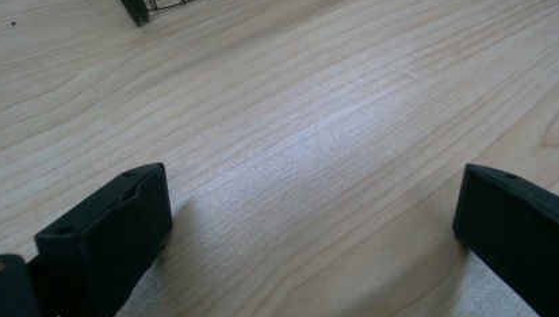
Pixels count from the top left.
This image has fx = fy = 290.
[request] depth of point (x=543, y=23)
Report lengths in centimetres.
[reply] 13.9 centimetres.
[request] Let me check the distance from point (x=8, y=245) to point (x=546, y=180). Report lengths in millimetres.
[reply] 185 millimetres.
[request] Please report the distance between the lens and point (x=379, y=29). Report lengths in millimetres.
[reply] 138 millimetres.
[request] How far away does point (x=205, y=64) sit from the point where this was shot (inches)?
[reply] 5.1 inches.
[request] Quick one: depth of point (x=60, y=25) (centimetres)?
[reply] 14.1 centimetres.
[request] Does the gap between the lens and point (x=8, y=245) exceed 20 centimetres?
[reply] No.
